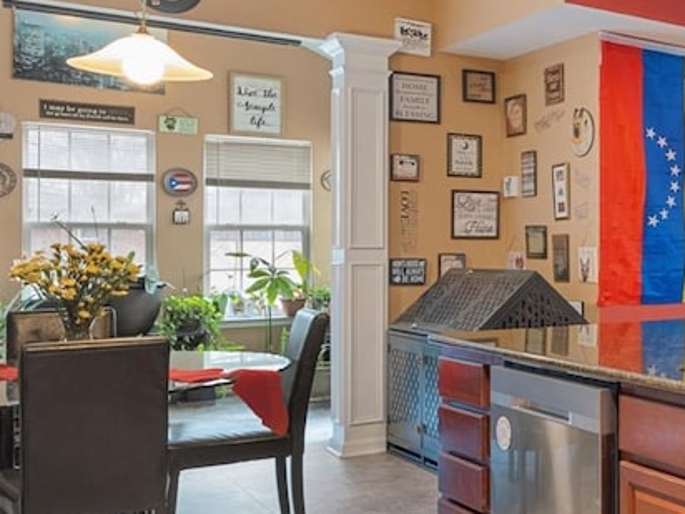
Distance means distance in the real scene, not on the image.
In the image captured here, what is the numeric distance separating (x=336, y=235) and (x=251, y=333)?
2.65m

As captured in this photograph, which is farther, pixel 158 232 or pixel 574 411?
pixel 158 232

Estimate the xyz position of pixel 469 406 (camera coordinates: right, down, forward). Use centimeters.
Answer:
(40, 47, 237)

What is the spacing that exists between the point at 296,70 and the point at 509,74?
8.72ft

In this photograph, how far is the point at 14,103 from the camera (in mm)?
5887

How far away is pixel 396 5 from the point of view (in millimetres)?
4462

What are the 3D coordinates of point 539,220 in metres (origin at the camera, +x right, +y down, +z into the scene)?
(1.21, -0.23, 4.59)

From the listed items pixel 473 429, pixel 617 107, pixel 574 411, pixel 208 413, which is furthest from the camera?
pixel 208 413

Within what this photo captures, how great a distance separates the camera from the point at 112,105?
20.4 feet

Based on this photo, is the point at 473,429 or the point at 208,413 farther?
the point at 208,413

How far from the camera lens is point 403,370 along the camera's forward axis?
4.35 metres

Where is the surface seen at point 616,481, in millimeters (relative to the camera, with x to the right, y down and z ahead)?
(695, 570, 1920)

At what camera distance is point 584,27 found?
4094mm

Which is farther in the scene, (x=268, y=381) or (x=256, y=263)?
(x=256, y=263)

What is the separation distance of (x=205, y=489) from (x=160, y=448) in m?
1.54

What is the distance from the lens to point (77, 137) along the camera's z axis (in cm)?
623

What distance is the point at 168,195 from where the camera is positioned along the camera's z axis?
650 centimetres

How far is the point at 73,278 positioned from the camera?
268cm

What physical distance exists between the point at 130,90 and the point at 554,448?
17.3ft

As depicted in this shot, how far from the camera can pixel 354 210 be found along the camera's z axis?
14.2 feet

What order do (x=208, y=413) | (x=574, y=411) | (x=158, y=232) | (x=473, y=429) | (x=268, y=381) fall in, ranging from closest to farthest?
(x=574, y=411), (x=473, y=429), (x=268, y=381), (x=208, y=413), (x=158, y=232)

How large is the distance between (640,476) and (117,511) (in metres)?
1.53

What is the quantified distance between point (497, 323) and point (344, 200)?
46.2 inches
